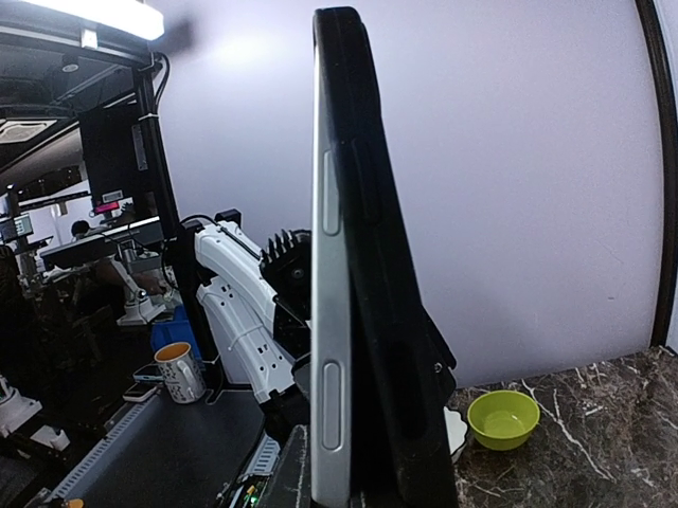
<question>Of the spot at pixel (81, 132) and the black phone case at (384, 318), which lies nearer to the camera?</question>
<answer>black phone case at (384, 318)</answer>
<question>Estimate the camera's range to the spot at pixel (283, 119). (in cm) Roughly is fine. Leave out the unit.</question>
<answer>62</answer>
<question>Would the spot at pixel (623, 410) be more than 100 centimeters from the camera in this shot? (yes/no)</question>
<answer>No.</answer>
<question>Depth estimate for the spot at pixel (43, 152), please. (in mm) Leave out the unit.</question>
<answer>3276</answer>
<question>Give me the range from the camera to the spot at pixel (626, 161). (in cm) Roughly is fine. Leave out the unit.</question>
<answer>51</answer>
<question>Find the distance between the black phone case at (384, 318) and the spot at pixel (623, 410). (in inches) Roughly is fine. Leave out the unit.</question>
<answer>26</answer>
